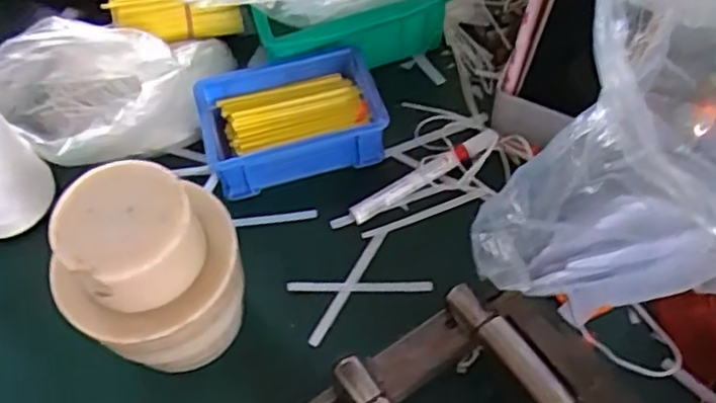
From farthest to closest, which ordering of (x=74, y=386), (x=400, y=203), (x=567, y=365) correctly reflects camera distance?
(x=400, y=203)
(x=74, y=386)
(x=567, y=365)

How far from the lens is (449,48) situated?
63.8 centimetres

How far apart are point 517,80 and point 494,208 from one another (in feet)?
0.434

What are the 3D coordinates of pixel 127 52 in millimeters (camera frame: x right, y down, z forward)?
(-199, -129, 586)

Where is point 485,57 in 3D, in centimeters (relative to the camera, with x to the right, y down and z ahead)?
(12.2, -13.7, 64.5)

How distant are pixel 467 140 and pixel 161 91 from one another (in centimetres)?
25.7

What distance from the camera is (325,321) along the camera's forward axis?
0.510m

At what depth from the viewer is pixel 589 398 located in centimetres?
44.0

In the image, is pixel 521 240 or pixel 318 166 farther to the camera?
pixel 318 166

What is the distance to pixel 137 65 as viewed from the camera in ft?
1.868

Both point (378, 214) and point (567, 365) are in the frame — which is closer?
point (567, 365)

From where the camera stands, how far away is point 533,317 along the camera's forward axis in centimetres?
47.5

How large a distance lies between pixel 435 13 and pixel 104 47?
0.957ft

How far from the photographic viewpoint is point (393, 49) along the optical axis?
24.17 inches

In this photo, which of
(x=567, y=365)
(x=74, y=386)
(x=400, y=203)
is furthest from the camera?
(x=400, y=203)

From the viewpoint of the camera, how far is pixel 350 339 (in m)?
0.505

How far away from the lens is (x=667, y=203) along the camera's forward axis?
0.452 m

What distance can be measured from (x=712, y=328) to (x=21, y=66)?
0.597m

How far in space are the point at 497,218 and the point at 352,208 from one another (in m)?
0.130

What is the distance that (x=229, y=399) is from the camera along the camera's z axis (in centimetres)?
49.6

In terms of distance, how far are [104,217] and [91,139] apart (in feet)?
0.614

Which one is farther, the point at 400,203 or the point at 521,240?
the point at 400,203

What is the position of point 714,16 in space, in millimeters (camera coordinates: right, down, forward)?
(252, -130, 480)
